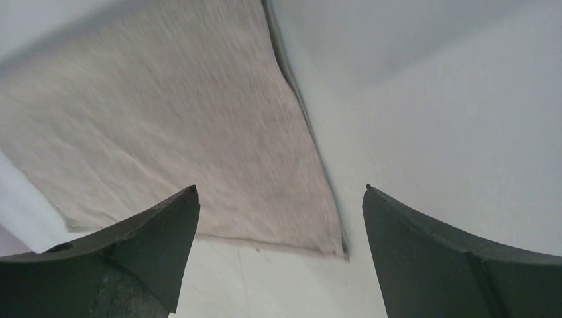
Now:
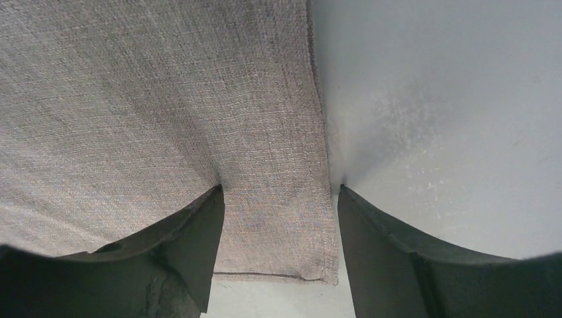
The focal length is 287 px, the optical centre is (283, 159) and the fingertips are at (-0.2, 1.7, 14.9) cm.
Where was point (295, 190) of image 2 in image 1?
[297, 160]
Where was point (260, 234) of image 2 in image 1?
[284, 203]
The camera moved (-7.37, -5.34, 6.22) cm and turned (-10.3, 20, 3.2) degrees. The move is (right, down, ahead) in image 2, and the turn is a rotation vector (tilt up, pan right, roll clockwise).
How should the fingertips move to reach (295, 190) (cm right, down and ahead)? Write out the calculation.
Match in image 1: (297, 160)
Lens distortion: small
Without the rotation = (297, 160) rotated by (10.3, -20, -3.2) degrees = (192, 108)
Shift in x = 192 − 295 = -103 px
Pixels from centre = 192 − 283 = -91 px
Depth = (focal length × move right − pixels from centre × move ahead) ÷ shift = (287 × (-7.37) − (-91) × 6.22) ÷ (-103) = (-2115.19 − (-566.02)) ÷ (-103) = -1549.17 ÷ (-103) = 15.0 cm
Right of the camera = (x − centre x) × depth ÷ focal length = (295 − 283) × 15.0 ÷ 287 = 0.6 cm
Down from the camera = (y − centre y) × depth ÷ focal length = (190 − 159) × 15.0 ÷ 287 = 1.6 cm
From the fingertips = (right, down, depth) − fingertips = (0.6, 1.6, 15.0) − (-0.2, 1.7, 14.9) = (0.8, -0.1, 0.1) cm
If I closed now, would that point be between the fingertips? yes
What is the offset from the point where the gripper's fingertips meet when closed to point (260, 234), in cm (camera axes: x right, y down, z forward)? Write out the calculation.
Match in image 1: (284, 203)
Lens distortion: small
Without the rotation = (284, 203) rotated by (10.3, -20, -3.2) degrees = (181, 154)
Shift in y = 154 − 234 = -80 px
Pixels from centre = 154 − 159 = -5 px
Depth = (focal length × move down − pixels from centre × move ahead) ÷ shift = (287 × (-5.34) − (-5) × 6.22) ÷ (-80) = (-1532.58 − (-31.1)) ÷ (-80) = -1501.48 ÷ (-80) = 18.8 cm
Right of the camera = (x − centre x) × depth ÷ focal length = (260 − 283) × 18.8 ÷ 287 = -1.5 cm
Down from the camera = (y − centre y) × depth ÷ focal length = (234 − 159) × 18.8 ÷ 287 = 4.9 cm
From the fingertips = (right, down, depth) − fingertips = (-1.5, 4.9, 18.8) − (-0.2, 1.7, 14.9) = (-1.3, 3.2, 3.9) cm
If I closed now, would that point be between the fingertips? no
